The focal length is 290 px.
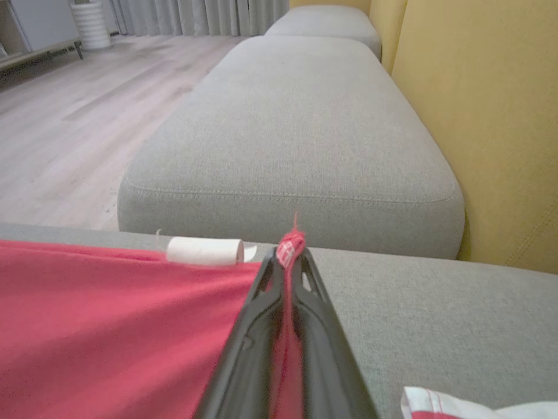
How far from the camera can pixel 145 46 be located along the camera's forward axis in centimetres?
278.8

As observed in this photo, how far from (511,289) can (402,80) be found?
92.2cm

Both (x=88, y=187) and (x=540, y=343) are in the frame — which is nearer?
(x=540, y=343)

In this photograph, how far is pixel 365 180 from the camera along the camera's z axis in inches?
16.41

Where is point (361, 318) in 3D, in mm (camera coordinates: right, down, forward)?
(65, 85, 216)

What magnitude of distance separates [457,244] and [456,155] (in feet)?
0.597

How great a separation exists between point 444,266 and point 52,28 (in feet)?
9.672

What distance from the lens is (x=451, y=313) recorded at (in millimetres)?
224

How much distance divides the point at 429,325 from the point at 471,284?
0.082 m

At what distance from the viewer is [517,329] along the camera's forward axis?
0.698ft

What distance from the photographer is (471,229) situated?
0.437 meters

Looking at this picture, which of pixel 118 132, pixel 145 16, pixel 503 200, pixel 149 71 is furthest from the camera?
pixel 145 16

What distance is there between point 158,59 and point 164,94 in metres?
0.902

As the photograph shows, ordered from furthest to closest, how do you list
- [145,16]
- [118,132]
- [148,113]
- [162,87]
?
1. [145,16]
2. [162,87]
3. [148,113]
4. [118,132]

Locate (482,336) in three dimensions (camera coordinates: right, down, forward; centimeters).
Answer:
(15.6, 9.7, 20.5)

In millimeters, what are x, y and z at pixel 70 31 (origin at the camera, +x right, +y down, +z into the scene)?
(-1626, -1387, 2295)

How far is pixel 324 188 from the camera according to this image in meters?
0.412

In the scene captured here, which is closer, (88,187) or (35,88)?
(88,187)

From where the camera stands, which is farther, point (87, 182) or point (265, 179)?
point (87, 182)

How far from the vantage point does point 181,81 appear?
6.328 ft

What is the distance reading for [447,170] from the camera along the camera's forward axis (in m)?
0.452

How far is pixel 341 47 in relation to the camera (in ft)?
3.408

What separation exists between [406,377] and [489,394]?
0.053 m
